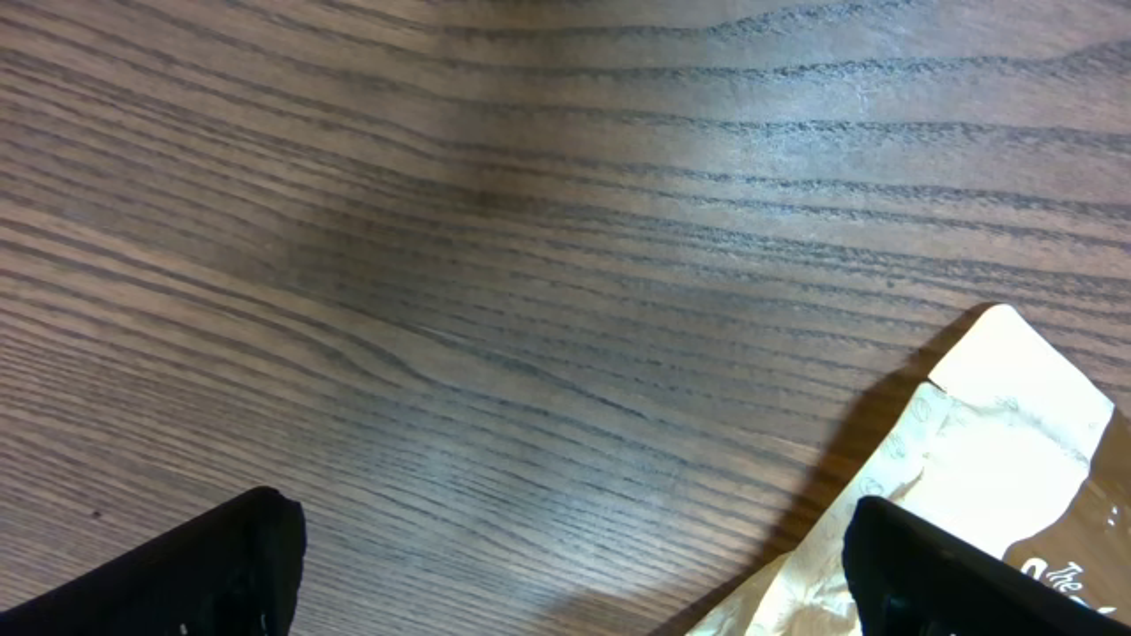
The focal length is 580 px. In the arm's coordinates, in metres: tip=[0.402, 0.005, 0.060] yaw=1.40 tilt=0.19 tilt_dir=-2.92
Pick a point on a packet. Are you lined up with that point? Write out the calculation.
Packet: at (979, 460)
Going straight down, the gripper lands at: (582, 375)
Gap right in the image ~ 0.110 m
Gap up in the image ~ -0.020 m
Image right, in the arm's axes = (cos(yaw), sin(yaw)) = (cos(1.40), sin(1.40)) = (0.170, 0.985)
Image up, in the arm's axes = (-sin(yaw), cos(yaw)) = (-0.985, 0.170)
Move = gap right * image right + gap up * image up = 0.110 * (0.170, 0.985) + (-0.020) * (-0.985, 0.170) = (0.038, 0.105) m
Target = tip + move = (0.402, 0.005) + (0.038, 0.105) = (0.440, 0.110) m
Distance to move = sqrt(0.038**2 + 0.105**2) = 0.112 m
Lined up (within 0.02 m)? 0.112 >= 0.02, so no
